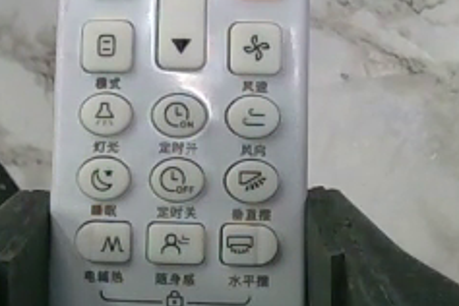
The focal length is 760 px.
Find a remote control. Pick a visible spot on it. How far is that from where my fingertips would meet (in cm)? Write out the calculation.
Where the fingertips would meet: pixel (181, 209), depth ≈ 14.9 cm
Remote control: pixel (179, 152), depth ≈ 13.2 cm
Ahead = object depth − fingertip depth = 13.2 − 14.9 = -1.7 cm
Right of the fingertips ≈ 0.0 cm
Down from the fingertips ≈ -1.2 cm
Distance = √(ahead² + right² + down²) = √((-1.7)² + 0.0² + (-1.2)²) = 2.1 cm
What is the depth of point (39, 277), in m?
0.134
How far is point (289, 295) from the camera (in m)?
0.131
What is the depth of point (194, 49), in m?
0.133
